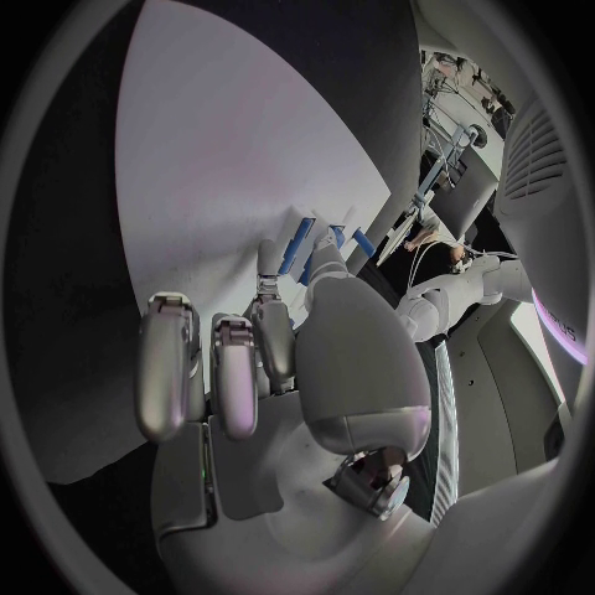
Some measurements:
* **depth at the flat blue bar at [298, 243]:** 141mm
* **distance from camera to the surface at [332, 125]:** 95mm
* **nearer the camera, the surface at [410, 294] or the surface at [330, 133]:** the surface at [330, 133]
* **lens-to-surface at [283, 192] distance:** 110mm
* **the surface at [236, 260] depth from viewpoint:** 123mm
* **measured depth of the surface at [347, 172]:** 144mm
